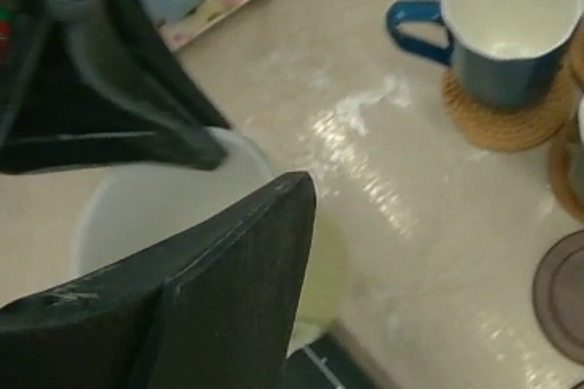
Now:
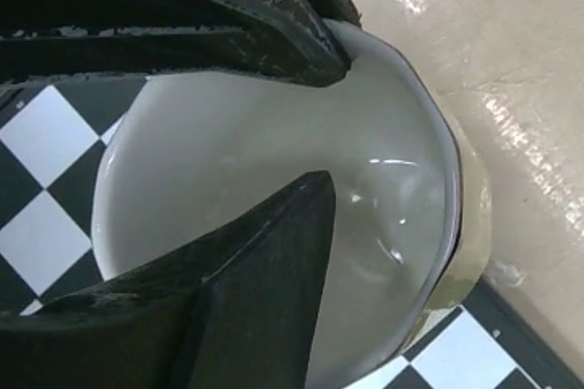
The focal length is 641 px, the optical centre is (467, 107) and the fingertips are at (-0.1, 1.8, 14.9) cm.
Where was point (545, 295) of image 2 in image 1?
out of view
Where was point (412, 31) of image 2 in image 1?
[381, 252]
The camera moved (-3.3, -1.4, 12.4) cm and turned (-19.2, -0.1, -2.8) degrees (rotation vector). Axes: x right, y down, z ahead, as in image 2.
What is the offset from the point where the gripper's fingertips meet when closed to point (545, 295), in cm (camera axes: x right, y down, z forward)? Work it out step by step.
In image 1: out of view, so can't triangulate
Estimated depth: about 31.8 cm
Right of the camera = (x - centre x) * depth / focal length = (545 - 467) * 31.8 / 641 = 3.9 cm
Down from the camera = (y - centre y) * depth / focal length = (295 - 107) * 31.8 / 641 = 9.3 cm
Offset = (right, down, depth) - fingertips = (3.9, 9.3, 31.8) - (-0.1, 1.8, 14.9) = (4.0, 7.5, 16.9) cm
Between the fingers? no
